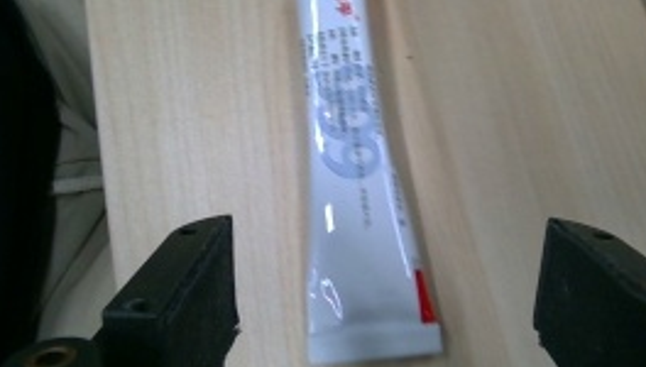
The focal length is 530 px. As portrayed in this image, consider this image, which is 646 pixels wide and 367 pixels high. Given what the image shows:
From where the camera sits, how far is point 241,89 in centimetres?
17.1

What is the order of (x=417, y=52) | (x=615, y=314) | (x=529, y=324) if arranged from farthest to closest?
(x=417, y=52)
(x=529, y=324)
(x=615, y=314)

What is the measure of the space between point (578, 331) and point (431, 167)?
7.7 cm

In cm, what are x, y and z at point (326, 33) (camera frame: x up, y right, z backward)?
(4.2, 0.1, -15.0)

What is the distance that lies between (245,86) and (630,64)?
0.376 ft

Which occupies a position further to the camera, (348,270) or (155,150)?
(155,150)

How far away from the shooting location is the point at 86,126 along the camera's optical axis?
0.979 ft

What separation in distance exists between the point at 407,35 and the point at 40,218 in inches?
7.57

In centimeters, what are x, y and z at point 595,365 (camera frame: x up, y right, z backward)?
(-2.8, 4.1, -7.8)

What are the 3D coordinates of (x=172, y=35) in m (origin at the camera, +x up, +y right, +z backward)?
(0.049, -0.050, -0.180)

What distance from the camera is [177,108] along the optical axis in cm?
17.3

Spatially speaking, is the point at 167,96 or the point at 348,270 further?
the point at 167,96

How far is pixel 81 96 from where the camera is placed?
11.83 inches

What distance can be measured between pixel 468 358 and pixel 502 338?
1.0 cm

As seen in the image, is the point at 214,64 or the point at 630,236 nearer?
the point at 630,236

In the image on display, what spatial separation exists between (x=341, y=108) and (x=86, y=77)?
0.21 m

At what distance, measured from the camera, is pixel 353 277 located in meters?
0.14

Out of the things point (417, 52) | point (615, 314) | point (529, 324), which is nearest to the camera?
point (615, 314)

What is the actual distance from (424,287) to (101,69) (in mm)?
127

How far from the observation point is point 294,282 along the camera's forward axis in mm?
151

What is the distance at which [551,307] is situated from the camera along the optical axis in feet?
0.30

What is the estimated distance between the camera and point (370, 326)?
0.449ft

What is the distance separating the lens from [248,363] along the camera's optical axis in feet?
0.48
